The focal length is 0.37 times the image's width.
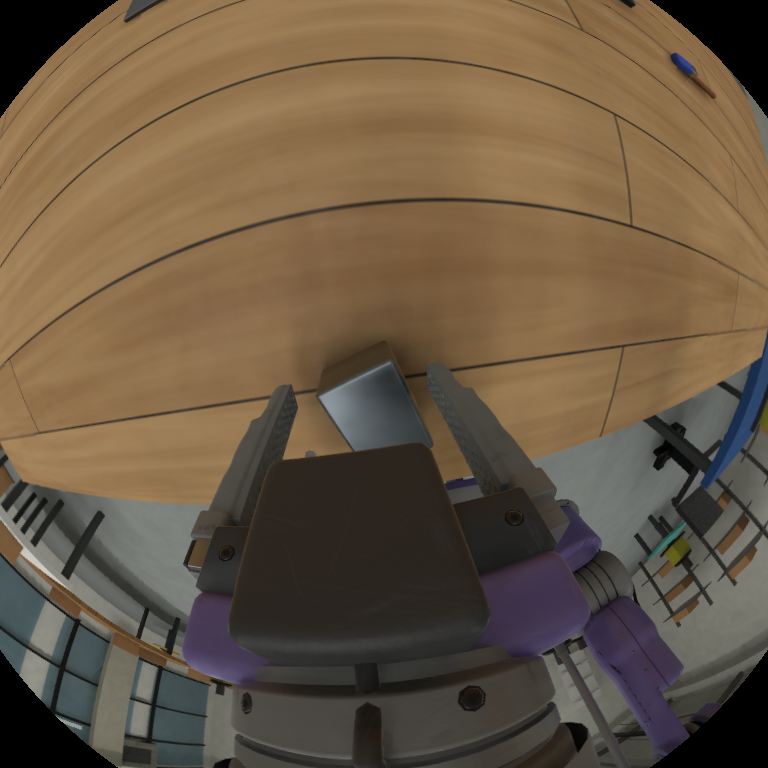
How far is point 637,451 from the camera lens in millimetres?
1556

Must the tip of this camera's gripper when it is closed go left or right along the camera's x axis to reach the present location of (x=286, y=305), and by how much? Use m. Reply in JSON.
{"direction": "left", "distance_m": 0.049}

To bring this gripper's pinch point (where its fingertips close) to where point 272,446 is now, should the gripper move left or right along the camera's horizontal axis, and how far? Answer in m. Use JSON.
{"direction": "left", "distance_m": 0.035}

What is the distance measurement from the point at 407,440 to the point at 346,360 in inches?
2.55

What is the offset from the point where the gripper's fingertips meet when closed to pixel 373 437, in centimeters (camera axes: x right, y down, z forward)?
(0.8, 3.2, 0.4)

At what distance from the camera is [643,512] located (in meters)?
2.221

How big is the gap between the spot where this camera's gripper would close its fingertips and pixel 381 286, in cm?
6.5

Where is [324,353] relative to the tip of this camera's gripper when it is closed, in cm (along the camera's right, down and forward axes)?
(-2.6, -2.2, 1.9)

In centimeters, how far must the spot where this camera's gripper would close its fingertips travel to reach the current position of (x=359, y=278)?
6.8

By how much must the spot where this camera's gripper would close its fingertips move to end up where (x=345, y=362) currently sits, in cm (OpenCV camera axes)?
(-1.1, -1.5, 1.2)

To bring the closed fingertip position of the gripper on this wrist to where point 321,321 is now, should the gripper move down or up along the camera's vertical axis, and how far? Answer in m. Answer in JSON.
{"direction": "up", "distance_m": 0.042}

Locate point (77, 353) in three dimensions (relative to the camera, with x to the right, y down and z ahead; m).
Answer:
(-0.296, -0.029, 0.154)

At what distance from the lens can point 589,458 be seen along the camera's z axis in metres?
1.453

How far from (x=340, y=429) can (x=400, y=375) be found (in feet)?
0.161

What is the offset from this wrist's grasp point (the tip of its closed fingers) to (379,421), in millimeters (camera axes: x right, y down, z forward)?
(11, 21, -1)

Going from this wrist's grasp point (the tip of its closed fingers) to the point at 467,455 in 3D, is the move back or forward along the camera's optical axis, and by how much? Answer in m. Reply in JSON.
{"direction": "back", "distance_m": 0.062}

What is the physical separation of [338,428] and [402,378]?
0.049 meters

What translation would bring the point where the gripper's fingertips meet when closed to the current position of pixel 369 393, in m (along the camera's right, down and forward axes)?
(0.006, 0.004, -0.010)

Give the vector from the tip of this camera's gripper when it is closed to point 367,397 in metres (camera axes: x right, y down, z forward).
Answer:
(0.005, 0.006, -0.009)

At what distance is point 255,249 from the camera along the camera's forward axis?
15.2 cm
